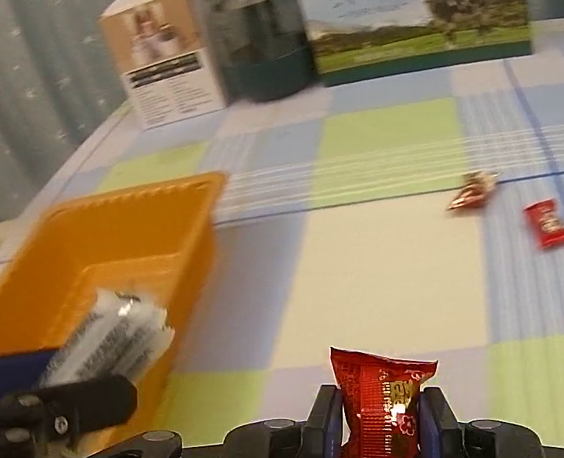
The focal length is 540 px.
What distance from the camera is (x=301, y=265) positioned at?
17.50 inches

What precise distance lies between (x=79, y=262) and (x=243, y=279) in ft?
0.651

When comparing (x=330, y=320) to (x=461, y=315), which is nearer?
(x=461, y=315)

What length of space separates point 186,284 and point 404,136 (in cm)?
27.2

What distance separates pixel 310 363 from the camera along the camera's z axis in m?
0.361

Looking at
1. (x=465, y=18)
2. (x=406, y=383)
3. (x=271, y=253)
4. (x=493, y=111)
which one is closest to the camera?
(x=406, y=383)

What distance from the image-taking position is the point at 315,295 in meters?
0.410

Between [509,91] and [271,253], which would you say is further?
[509,91]

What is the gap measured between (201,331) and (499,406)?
231 mm

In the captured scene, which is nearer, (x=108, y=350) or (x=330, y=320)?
(x=108, y=350)

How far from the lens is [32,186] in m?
1.281

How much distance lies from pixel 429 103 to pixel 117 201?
346 mm

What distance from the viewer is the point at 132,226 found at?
1.677ft

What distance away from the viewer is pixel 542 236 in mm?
365

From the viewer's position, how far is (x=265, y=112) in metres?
0.702

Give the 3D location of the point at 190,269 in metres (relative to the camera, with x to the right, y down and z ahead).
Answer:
(-0.071, 0.030, 0.422)

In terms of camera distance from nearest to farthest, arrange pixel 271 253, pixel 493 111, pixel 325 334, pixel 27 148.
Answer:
pixel 325 334
pixel 271 253
pixel 493 111
pixel 27 148

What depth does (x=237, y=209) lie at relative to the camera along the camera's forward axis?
1.765 feet

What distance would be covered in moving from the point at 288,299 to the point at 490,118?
0.286 meters

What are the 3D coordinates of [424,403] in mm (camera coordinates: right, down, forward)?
(33, 41, 121)

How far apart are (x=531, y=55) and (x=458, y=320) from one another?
43.5cm

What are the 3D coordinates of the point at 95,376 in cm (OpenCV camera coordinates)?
(-7.1, 5.3, 19.3)

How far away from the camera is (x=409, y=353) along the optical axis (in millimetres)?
340
